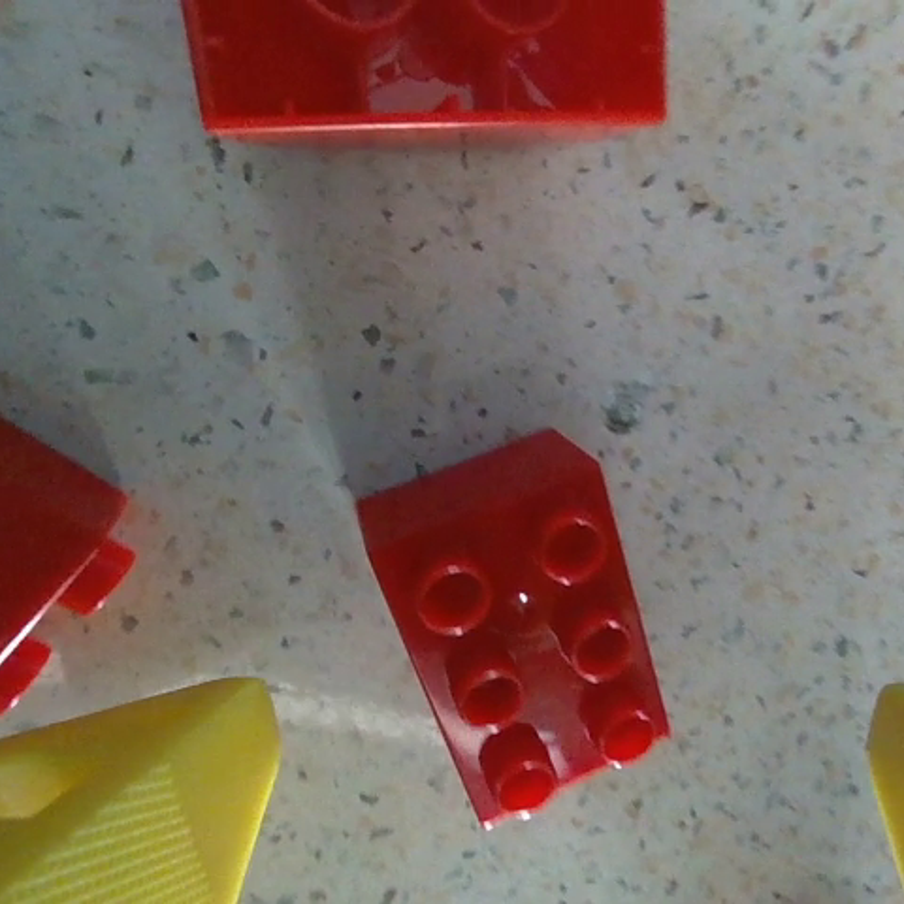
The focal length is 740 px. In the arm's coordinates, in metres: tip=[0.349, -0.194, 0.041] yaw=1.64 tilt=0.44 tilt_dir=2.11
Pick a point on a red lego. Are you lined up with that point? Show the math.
Red lego: pixel (496, 556)
Spot straight below the gripper: (547, 684)
Error right in the image ≈ -0.007 m
Error up in the image ≈ 0.020 m
Image right, in the arm's axes = (cos(yaw), sin(yaw)) = (cos(1.64), sin(1.64)) = (-0.069, 0.998)
Image up, in the arm's axes = (-sin(yaw), cos(yaw)) = (-0.998, -0.069)
Move = error right · image right + error up · image up = -0.007 · (-0.069, 0.998) + 0.020 · (-0.998, -0.069) = (-0.019, -0.008) m
Target = tip + move = (0.349, -0.194) + (-0.019, -0.008) = (0.330, -0.202) m
Length of the move = √((-0.019)² + (-0.008)²) = 0.021 m
Lined up (within 0.02 m)? 0.021 ≥ 0.02, so no
